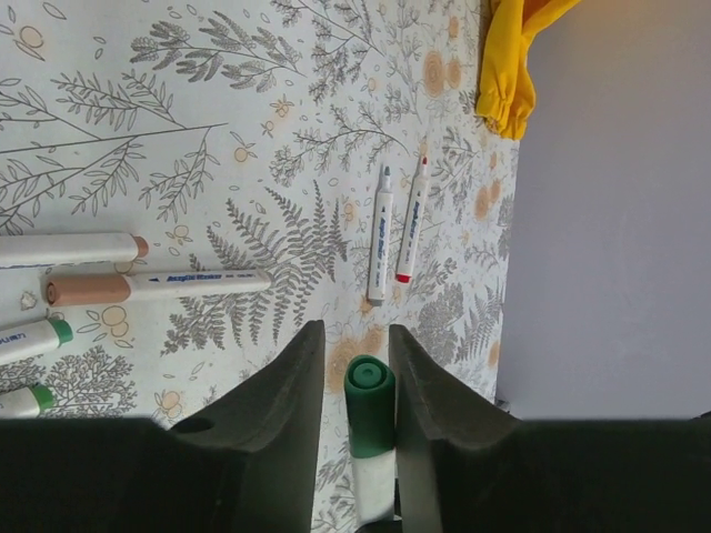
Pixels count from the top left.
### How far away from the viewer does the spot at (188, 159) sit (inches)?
About 9.6 in.

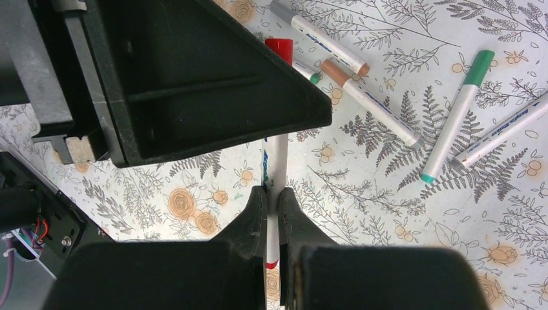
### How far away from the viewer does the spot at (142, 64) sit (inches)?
About 4.0 in.

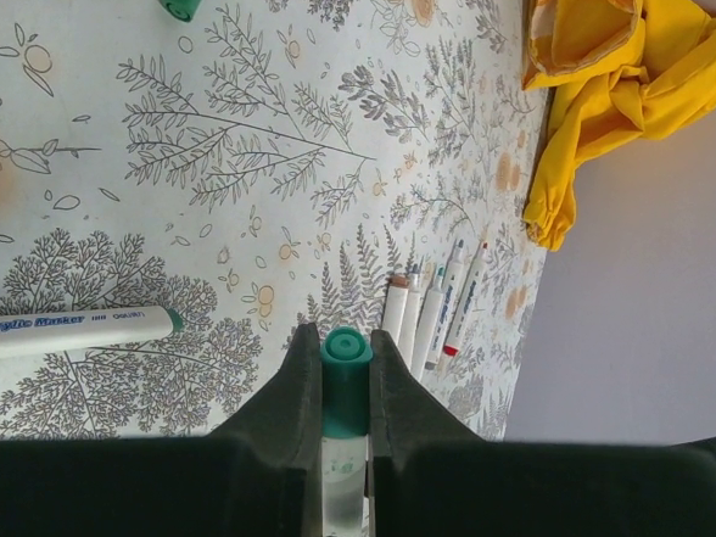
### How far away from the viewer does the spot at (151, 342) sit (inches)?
About 8.3 in.

